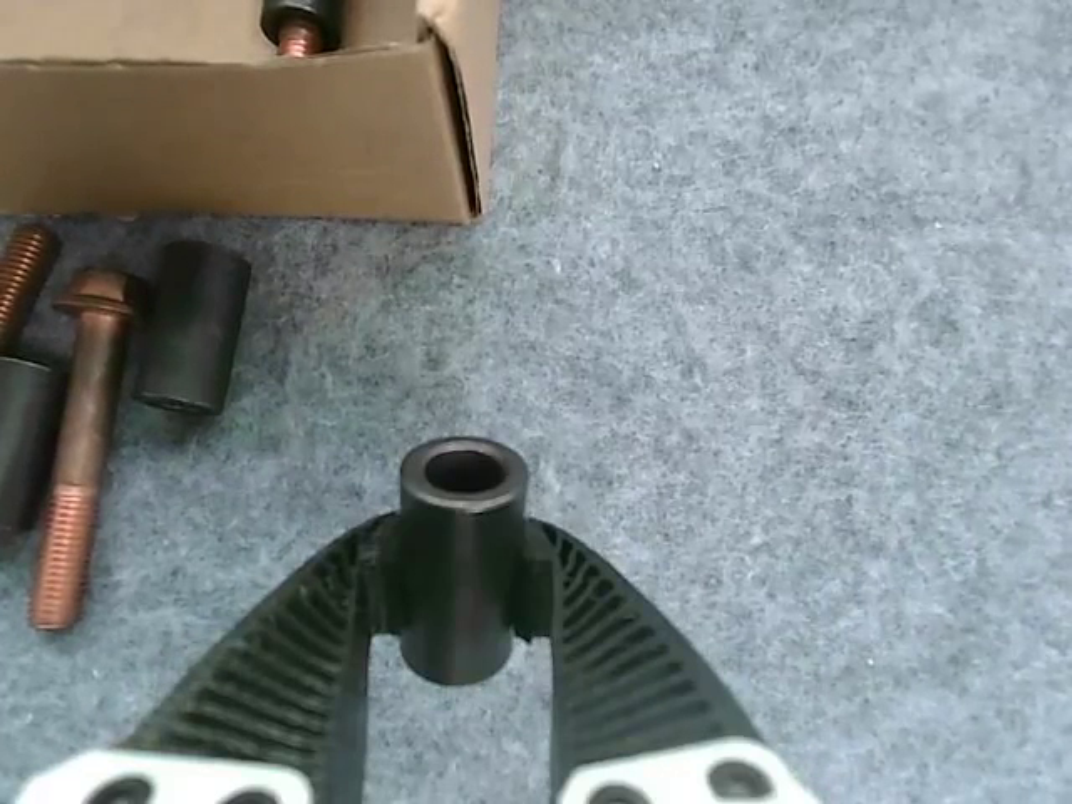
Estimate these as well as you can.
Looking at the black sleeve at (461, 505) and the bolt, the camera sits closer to the black sleeve.
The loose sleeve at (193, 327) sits 6 in from the camera.
